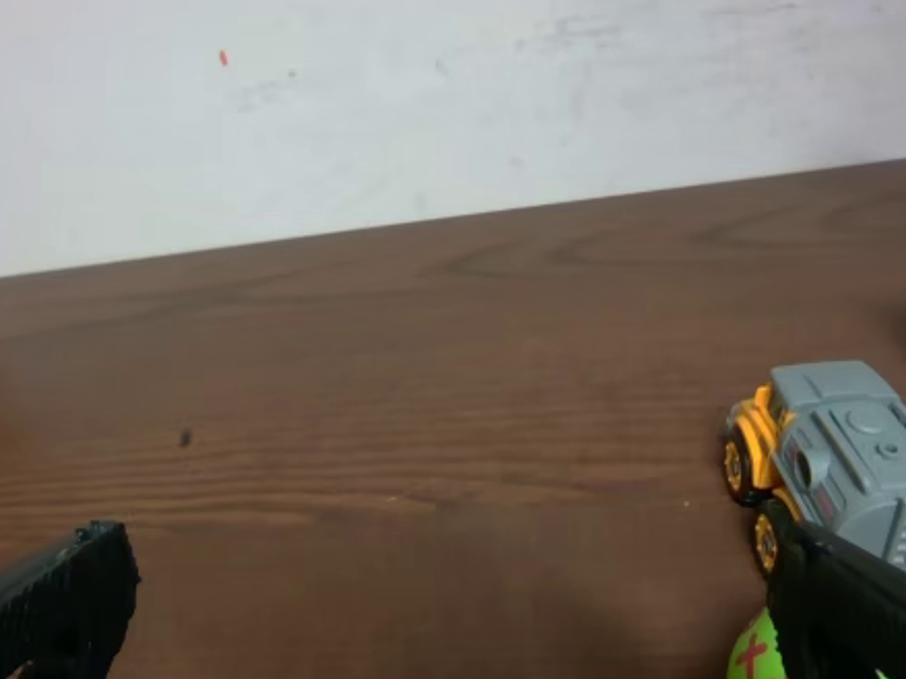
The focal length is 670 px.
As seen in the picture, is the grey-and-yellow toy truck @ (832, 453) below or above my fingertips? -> Above
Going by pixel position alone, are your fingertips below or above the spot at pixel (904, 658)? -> Above
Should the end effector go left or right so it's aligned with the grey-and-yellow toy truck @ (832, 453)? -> Right
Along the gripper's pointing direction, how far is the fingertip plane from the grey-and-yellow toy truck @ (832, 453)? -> 116 mm
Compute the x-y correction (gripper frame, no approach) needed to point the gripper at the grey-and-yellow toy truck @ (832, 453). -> Right: 136 mm, down: 70 mm
